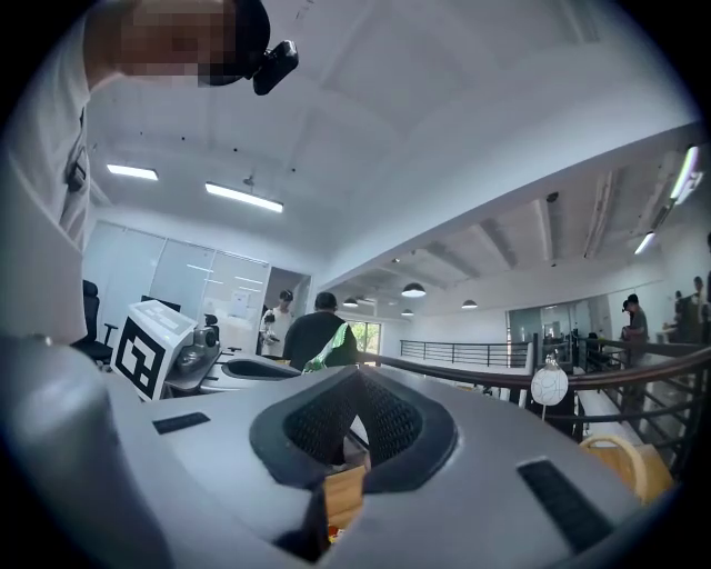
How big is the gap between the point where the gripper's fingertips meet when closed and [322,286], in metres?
3.489

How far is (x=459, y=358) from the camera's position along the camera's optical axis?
19.158ft

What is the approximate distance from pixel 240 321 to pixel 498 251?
652.3 centimetres

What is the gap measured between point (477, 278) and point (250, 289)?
290.14 inches

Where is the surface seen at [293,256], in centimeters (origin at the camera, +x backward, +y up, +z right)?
(-345.4, 60.0, -136.1)

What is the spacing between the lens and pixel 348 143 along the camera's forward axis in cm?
208.9

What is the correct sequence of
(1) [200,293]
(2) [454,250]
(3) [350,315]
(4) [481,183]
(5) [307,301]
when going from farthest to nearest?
(3) [350,315] > (2) [454,250] > (5) [307,301] > (1) [200,293] > (4) [481,183]

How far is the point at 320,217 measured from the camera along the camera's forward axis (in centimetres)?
367.9

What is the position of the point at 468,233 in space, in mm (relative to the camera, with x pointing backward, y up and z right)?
(-3730, 1273, 2808)

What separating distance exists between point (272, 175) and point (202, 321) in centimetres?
290.9

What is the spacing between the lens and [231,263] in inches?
109.56

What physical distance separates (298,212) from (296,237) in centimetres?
57.5

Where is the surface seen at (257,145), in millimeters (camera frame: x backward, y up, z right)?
(-1977, 2205, -1586)

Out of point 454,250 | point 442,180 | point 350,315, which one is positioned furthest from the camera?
point 350,315

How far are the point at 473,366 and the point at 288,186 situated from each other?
26.230ft

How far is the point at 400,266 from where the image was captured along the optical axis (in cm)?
543.3

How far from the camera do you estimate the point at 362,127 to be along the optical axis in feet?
5.991

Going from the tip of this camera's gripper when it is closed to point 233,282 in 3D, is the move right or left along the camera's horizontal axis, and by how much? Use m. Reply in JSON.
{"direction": "left", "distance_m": 2.312}

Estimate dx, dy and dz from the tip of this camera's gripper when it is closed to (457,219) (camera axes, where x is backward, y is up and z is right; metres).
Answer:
(-1.108, 0.583, 0.824)

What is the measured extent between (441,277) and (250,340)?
6188mm

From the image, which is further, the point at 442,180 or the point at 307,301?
the point at 307,301

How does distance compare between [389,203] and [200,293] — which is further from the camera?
[200,293]

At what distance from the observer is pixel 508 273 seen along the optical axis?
4.865 m

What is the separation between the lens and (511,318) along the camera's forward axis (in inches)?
186.36

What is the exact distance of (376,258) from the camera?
6.904 feet

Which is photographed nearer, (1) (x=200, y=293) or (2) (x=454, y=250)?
(1) (x=200, y=293)

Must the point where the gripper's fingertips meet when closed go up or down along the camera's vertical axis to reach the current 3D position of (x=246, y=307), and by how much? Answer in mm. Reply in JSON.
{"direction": "down", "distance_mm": 380}
